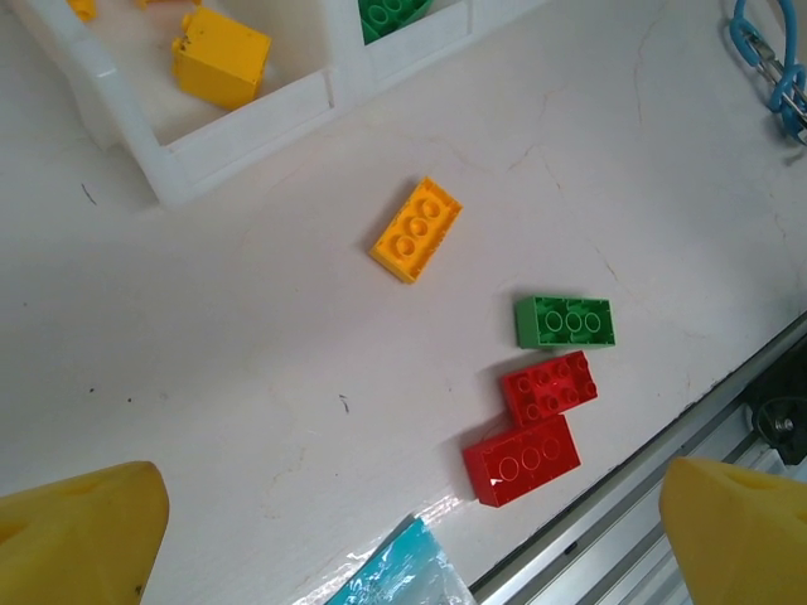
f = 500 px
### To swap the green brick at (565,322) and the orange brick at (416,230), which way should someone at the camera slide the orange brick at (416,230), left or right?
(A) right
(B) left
(A) right

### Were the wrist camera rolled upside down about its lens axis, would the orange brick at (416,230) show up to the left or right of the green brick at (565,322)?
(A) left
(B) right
(B) right

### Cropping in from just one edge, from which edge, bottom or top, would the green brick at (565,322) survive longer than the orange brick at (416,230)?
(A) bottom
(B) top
(B) top

